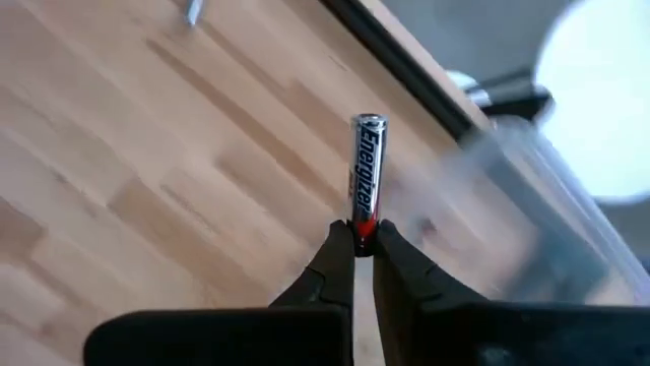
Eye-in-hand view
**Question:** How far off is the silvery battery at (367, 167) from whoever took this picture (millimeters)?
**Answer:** 94 millimeters

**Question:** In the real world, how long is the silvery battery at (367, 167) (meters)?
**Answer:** 0.040 meters

